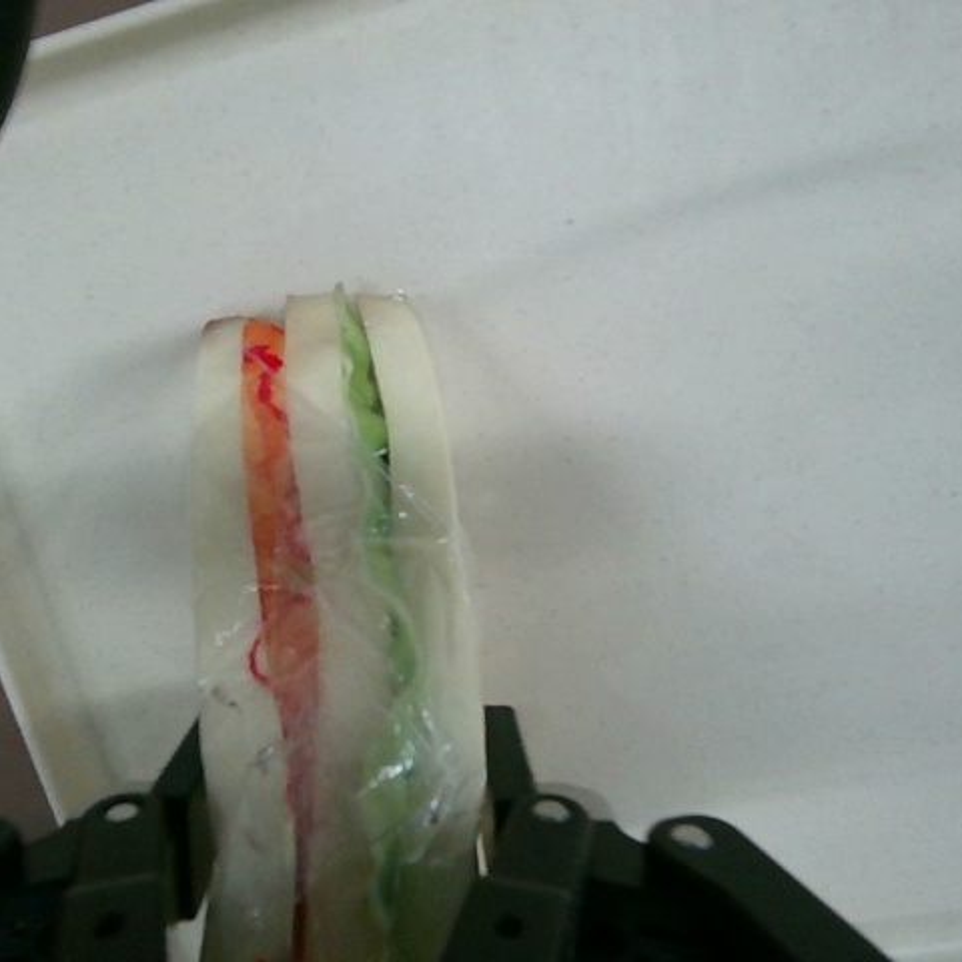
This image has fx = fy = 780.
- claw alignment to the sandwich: left: 0.002 metres and up: 0.035 metres
